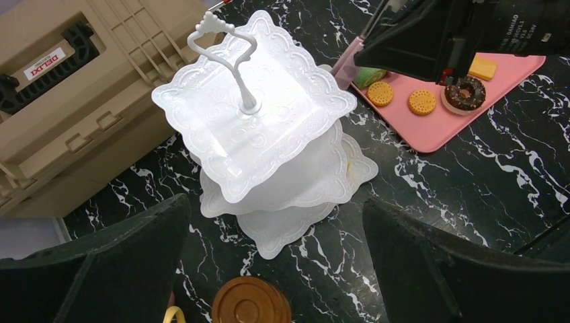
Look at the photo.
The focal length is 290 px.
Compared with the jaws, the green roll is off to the right.
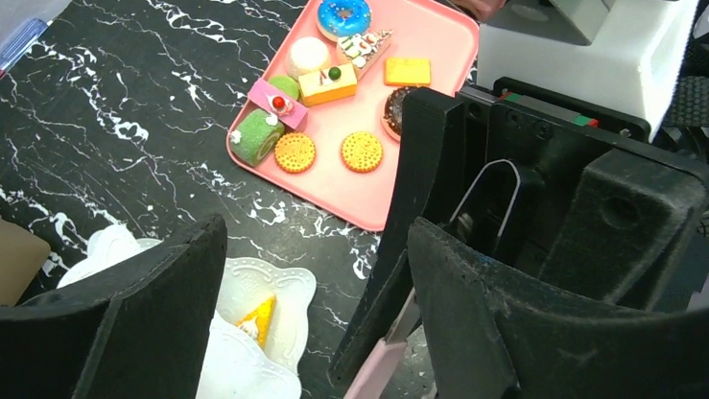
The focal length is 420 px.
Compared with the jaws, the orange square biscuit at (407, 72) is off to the right.
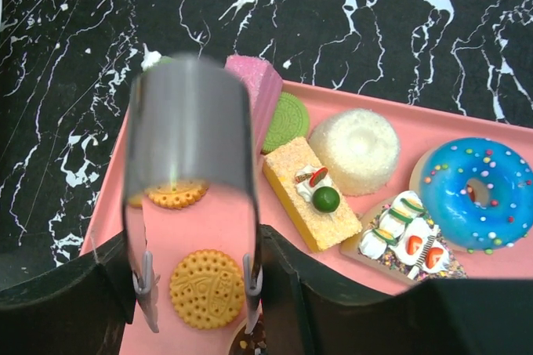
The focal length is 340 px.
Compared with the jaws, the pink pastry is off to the right.
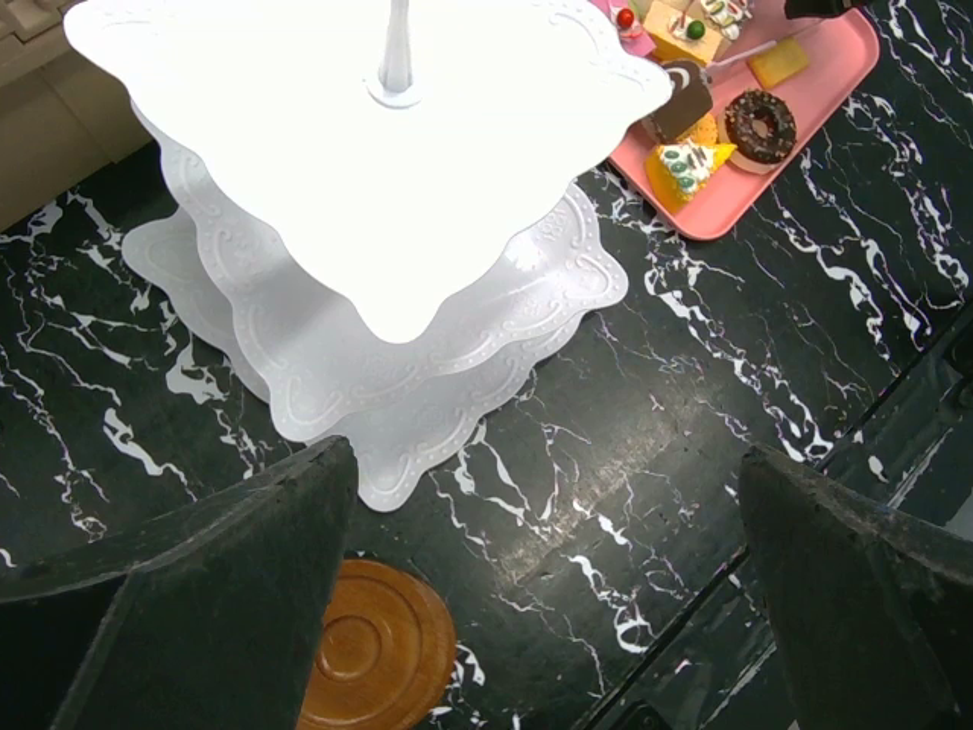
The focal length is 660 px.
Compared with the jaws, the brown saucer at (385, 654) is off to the left.
